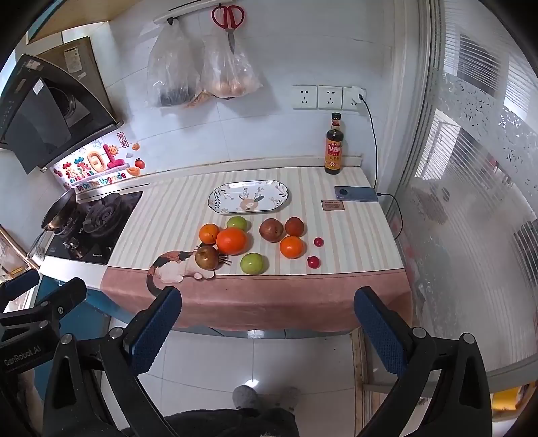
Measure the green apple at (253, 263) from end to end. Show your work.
True size ≈ 5.9 cm
Endpoints: (240, 263), (263, 263)
Size in pixels = 263 - 240 = 23 px
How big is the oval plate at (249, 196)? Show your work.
True size ≈ 27.8 cm
Endpoints: (208, 200), (288, 193)
Size in pixels = √((288 - 208)² + (200 - 193)²) = 80 px
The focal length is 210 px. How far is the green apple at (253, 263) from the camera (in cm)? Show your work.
Distance from the camera = focal length × true size / size in pixels = 210 × 5.9 / 23 = 53.9 cm
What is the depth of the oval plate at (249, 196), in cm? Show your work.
Distance from the camera = focal length × true size / size in pixels = 210 × 27.8 / 80 = 73.0 cm
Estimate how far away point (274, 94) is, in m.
0.598
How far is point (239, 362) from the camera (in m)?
1.015
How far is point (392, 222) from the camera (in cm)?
74.3
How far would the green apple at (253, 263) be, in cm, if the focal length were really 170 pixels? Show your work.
Distance from the camera = focal length × true size / size in pixels = 170 × 5.9 / 23 = 43.6 cm
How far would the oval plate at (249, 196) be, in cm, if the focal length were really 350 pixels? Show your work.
Distance from the camera = focal length × true size / size in pixels = 350 × 27.8 / 80 = 121.6 cm
